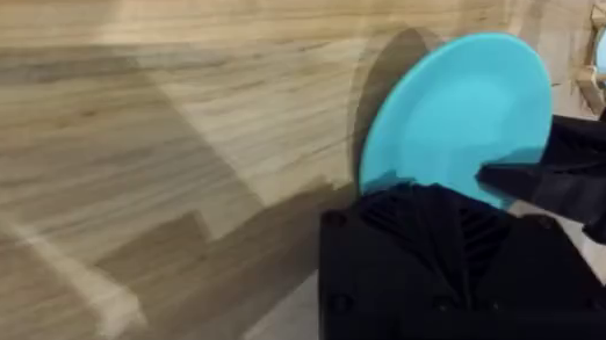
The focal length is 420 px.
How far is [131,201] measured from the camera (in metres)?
0.120

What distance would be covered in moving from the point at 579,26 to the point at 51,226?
1.575 feet

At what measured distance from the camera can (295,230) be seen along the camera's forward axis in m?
0.169

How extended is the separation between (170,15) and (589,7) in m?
0.467

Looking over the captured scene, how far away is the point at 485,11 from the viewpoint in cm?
25.8

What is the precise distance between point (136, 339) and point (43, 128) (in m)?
0.067

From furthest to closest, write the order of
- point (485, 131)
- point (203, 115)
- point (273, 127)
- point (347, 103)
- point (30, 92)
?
point (485, 131)
point (347, 103)
point (273, 127)
point (203, 115)
point (30, 92)

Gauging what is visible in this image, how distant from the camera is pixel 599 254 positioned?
736 mm

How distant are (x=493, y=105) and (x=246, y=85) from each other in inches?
4.94

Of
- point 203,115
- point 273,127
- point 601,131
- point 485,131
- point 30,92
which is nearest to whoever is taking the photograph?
point 30,92

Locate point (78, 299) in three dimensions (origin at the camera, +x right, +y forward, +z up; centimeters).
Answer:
(-6.0, 11.4, -3.5)

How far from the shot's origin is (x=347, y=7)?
16.8cm

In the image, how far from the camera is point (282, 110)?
6.05 inches

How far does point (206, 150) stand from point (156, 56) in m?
0.032

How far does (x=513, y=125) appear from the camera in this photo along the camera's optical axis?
8.14 inches

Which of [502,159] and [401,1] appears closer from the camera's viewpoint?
[401,1]

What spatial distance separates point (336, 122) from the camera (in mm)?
176

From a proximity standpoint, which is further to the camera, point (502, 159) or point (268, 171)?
point (502, 159)

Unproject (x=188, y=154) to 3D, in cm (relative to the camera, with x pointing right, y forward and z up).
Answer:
(-3.5, 13.0, 0.5)

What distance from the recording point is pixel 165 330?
135mm

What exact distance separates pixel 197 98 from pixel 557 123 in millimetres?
227

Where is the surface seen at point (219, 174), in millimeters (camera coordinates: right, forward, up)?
(-27, 139, -1)

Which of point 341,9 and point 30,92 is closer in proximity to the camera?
point 30,92
